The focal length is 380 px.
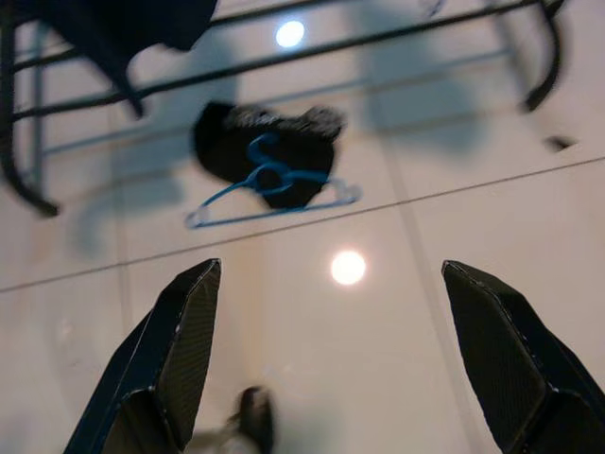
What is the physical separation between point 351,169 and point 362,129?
94 millimetres

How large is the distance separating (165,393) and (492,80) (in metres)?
0.902

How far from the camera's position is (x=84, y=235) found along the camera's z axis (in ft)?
2.525

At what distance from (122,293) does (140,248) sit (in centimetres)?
9.1

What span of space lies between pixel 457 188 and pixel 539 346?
72.2 cm

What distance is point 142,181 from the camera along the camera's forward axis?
2.588ft

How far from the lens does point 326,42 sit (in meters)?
0.846

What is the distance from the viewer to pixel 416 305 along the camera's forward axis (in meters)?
0.674

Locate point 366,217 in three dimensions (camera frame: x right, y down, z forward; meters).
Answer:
(0.121, -0.010, 0.727)

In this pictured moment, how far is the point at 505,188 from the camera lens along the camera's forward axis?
0.742 metres

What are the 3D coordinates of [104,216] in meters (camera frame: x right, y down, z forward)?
(-0.398, -0.012, 0.776)

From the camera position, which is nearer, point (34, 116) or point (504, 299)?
point (504, 299)

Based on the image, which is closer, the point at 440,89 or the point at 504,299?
the point at 504,299

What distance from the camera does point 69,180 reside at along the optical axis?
800mm

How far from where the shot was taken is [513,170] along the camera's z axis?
2.463ft

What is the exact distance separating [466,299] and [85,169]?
87.1 cm

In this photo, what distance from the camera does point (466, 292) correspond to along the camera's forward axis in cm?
9.8

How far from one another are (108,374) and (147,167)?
2.586 ft

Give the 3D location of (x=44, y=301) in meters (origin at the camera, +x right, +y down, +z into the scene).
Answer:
(-0.496, 0.152, 0.742)

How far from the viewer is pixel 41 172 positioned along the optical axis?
0.807m
